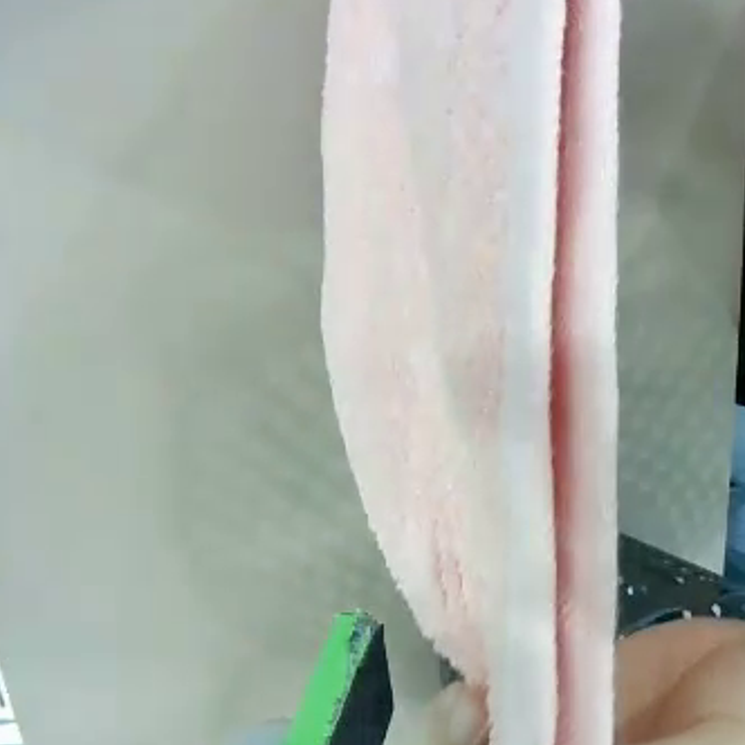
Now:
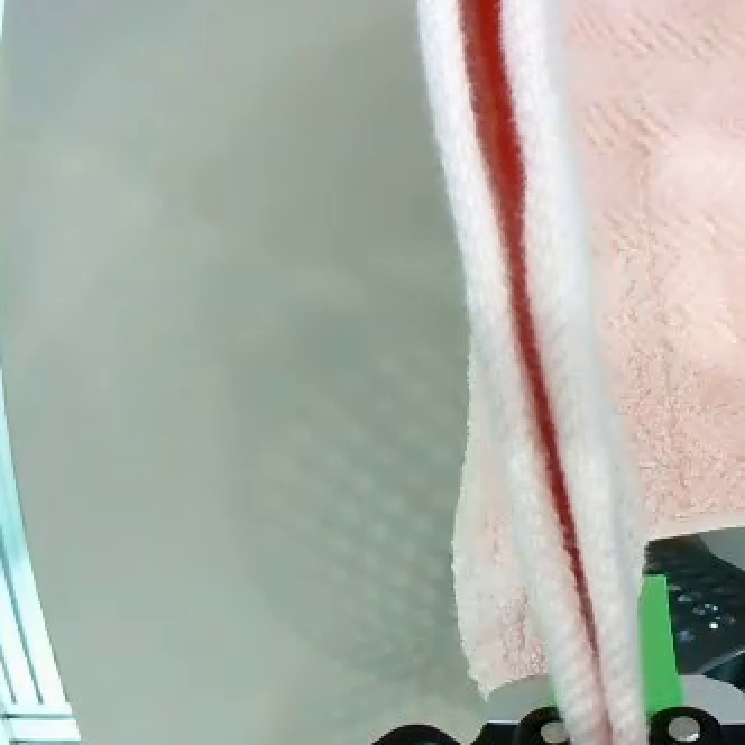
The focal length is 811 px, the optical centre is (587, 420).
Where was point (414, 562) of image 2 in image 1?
[340, 549]
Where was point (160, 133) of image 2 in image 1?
[96, 136]
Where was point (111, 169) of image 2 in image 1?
[48, 171]
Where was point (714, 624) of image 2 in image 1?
[630, 592]
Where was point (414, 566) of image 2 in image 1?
[340, 553]
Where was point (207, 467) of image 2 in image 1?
[141, 462]
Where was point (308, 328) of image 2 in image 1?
[237, 324]
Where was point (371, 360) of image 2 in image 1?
[297, 354]
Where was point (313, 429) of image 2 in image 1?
[242, 422]
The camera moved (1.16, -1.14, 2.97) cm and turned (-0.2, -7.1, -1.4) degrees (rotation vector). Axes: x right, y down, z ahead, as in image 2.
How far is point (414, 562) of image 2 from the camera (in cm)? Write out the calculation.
Match in image 1: (340, 549)
Lens distortion: too large to triangulate
Depth ≈ 54.2 cm
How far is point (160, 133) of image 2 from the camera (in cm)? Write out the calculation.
Match in image 1: (96, 136)
Lens distortion: too large to triangulate
Depth ≈ 42.8 cm
